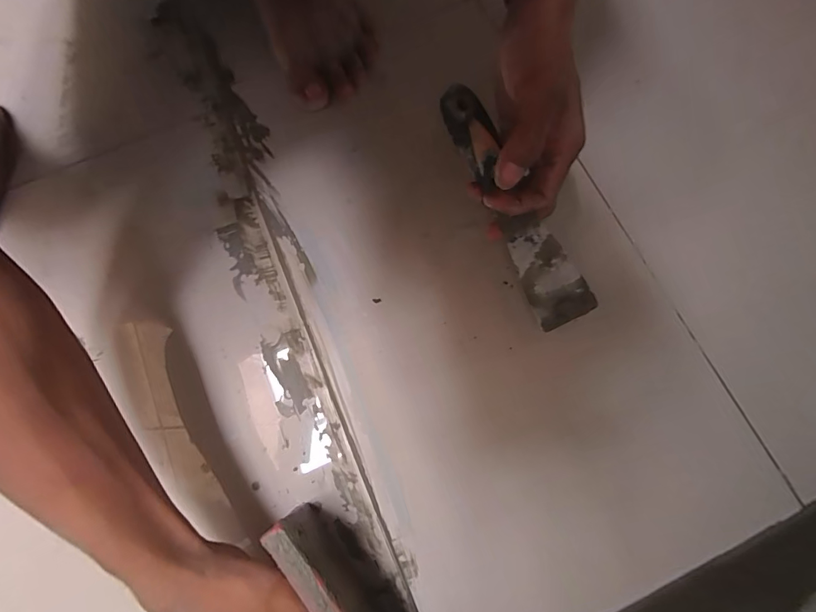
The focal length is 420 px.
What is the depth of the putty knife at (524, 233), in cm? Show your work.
Opposite edges: (445, 91), (572, 320)
Physical size across the line of sight ≈ 20.0 cm
Size in the image = √((572 - 445)² + (320 - 91)²) = 262 px
Distance from the camera = focal length · physical size / size in the image = 420 · 20.0 / 262 = 32.1 cm
